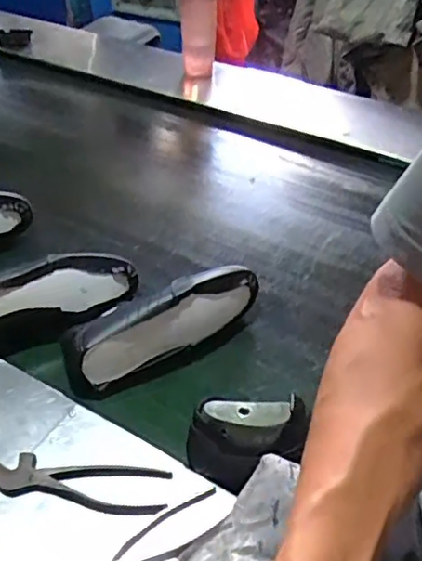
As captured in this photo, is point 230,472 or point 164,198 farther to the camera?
point 164,198

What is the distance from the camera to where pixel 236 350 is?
2.855ft

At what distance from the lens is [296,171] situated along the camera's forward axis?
118.8 cm

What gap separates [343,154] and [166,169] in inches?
14.18

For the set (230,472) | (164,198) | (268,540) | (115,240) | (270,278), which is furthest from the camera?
(164,198)

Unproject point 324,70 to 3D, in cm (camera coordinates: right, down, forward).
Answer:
(32.5, -60.2, 174.5)

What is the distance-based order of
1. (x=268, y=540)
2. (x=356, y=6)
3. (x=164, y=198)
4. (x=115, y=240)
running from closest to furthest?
(x=268, y=540) → (x=115, y=240) → (x=164, y=198) → (x=356, y=6)

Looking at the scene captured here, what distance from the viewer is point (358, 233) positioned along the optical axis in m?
1.05

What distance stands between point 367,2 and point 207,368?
1192 millimetres

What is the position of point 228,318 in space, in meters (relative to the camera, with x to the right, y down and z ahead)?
(0.024, 0.052, 0.841)

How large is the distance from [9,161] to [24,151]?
0.05 metres

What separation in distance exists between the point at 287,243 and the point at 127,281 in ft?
0.99

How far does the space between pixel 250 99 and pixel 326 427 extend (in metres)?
1.31

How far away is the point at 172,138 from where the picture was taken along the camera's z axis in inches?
52.48

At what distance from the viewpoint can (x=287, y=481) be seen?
0.57m

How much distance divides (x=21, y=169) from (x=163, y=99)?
1.352 ft

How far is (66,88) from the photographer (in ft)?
4.69

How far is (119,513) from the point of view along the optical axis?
0.65 meters

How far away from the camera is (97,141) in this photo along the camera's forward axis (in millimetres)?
1509

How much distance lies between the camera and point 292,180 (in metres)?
1.16

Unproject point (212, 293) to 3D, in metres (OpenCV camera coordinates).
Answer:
(0.002, 0.018, 0.819)

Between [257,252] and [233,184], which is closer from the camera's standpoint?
[257,252]

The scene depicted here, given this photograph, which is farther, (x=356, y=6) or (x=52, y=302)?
(x=356, y=6)
